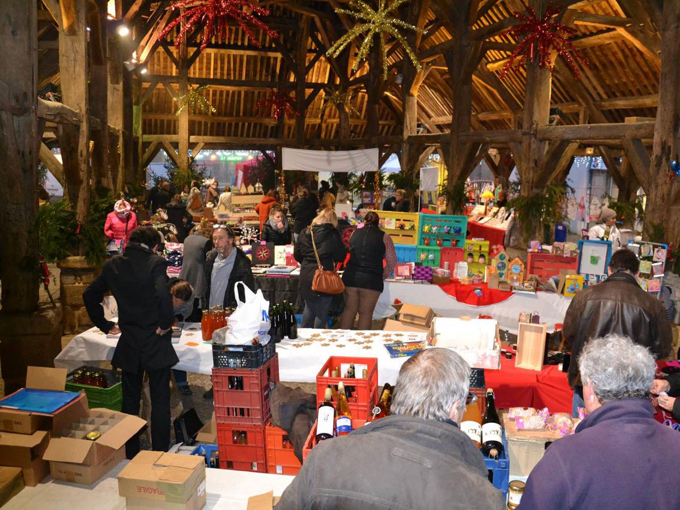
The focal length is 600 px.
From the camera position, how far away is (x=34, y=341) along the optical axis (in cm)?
490

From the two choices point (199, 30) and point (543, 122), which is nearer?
point (543, 122)

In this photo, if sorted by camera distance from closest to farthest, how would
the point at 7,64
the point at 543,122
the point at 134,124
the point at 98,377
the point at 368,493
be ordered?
1. the point at 368,493
2. the point at 98,377
3. the point at 7,64
4. the point at 543,122
5. the point at 134,124

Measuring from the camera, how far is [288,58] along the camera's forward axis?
53.2ft

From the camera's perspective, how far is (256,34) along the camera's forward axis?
17.1 metres

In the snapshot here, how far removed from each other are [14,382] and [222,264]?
193 centimetres

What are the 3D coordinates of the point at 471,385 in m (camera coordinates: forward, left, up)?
(3.28, -0.72, -0.71)

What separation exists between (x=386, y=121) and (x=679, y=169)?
14319 mm

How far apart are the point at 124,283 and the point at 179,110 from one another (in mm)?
12166

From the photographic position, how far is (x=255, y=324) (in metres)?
3.42

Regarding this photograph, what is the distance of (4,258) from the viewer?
4.92 m

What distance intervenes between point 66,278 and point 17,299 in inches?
72.6

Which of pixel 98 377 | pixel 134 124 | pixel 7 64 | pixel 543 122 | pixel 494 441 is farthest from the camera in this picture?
pixel 134 124

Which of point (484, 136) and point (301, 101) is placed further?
point (301, 101)

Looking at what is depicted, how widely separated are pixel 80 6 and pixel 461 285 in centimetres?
531

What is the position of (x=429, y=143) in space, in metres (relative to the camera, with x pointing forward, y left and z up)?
(12.54, -1.89, 2.34)

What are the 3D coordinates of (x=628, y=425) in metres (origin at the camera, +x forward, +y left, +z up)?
(1.73, -0.84, -0.50)

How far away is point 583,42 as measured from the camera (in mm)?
11172

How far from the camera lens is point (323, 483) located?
1.52 metres

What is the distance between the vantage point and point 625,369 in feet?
6.05

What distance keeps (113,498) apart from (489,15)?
41.0 ft

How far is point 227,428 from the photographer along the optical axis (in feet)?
10.9

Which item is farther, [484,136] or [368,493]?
[484,136]
